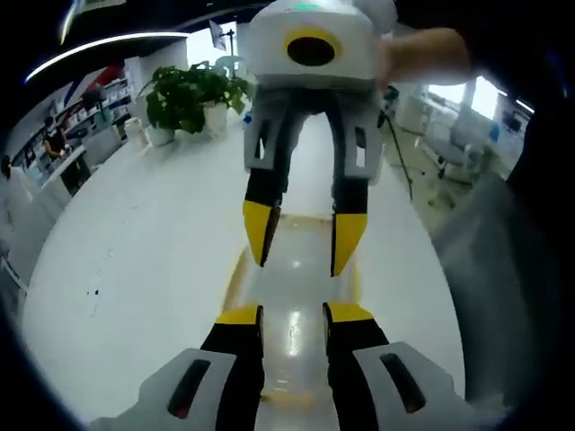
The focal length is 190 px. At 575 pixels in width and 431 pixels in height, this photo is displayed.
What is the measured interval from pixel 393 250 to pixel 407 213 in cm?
10.8

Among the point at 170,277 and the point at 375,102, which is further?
the point at 170,277

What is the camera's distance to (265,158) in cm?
12.4

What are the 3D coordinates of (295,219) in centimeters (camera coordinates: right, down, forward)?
(0.4, 0.5, 30.9)

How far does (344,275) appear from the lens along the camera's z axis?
240mm

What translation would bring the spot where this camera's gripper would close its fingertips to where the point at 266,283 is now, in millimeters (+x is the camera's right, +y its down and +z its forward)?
(-31, 35, 108)

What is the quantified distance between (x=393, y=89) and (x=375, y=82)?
4.092 m

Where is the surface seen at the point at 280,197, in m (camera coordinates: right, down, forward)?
(-0.009, -0.014, 0.141)

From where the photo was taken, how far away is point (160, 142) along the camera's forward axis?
54.3 cm

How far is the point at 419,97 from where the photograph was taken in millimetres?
2419

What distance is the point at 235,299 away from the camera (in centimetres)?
21.4

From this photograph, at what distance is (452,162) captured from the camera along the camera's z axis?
1.234m

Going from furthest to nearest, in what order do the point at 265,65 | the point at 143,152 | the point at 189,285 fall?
the point at 143,152, the point at 189,285, the point at 265,65

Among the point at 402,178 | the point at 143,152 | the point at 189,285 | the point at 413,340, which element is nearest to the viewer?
the point at 413,340

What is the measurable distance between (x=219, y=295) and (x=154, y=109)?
551 millimetres

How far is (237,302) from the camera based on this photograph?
0.212m

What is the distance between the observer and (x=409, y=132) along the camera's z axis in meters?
2.952

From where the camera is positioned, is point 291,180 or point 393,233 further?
point 291,180

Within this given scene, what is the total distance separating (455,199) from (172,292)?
100.33 inches

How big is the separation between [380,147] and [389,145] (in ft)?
9.366

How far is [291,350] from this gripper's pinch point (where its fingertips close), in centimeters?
10.9

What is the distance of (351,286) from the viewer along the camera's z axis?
0.228m

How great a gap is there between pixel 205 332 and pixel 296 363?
0.112 metres

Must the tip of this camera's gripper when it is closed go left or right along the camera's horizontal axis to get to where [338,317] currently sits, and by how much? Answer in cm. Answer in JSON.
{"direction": "right", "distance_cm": 2.7}

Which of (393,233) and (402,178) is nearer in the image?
(393,233)

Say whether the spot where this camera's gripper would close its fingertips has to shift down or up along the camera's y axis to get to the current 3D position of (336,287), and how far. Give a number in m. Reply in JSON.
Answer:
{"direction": "down", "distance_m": 0.041}

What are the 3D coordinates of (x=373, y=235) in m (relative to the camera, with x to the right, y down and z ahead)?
(0.129, 0.031, 0.286)
